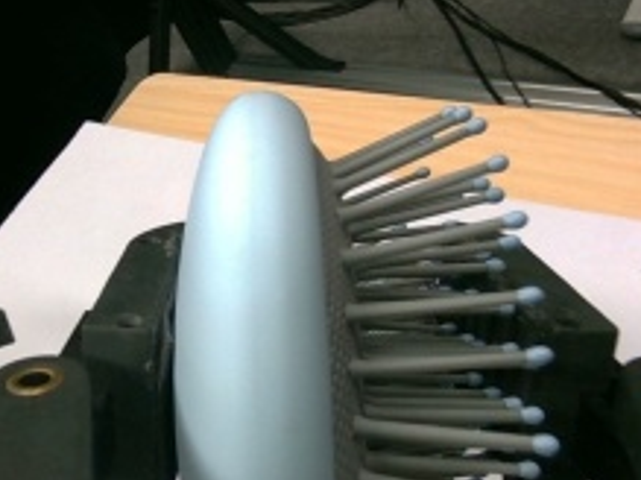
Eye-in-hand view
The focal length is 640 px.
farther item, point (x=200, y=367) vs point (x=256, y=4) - point (x=256, y=4)
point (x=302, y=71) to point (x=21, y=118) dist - 2.3 ft
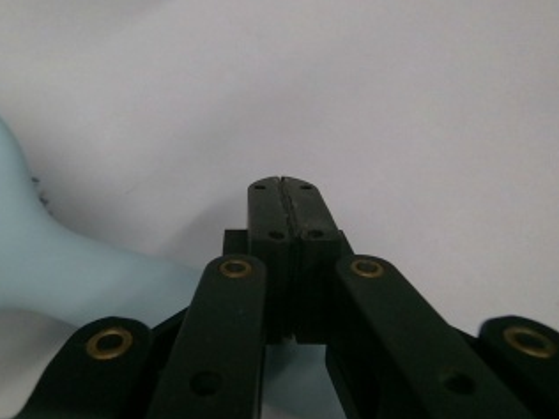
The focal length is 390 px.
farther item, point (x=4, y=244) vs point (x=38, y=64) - point (x=38, y=64)
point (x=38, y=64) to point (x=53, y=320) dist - 0.3 ft
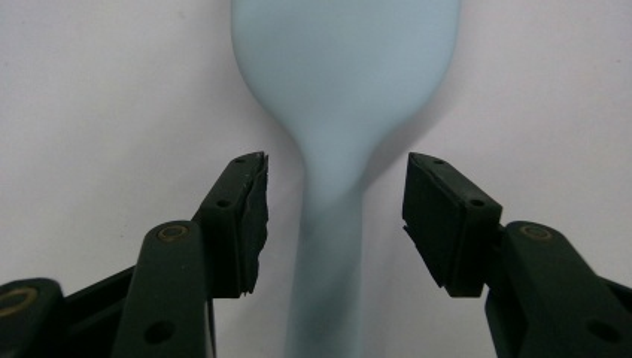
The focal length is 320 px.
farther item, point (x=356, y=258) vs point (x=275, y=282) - point (x=275, y=282)
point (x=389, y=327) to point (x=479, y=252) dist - 0.3 ft
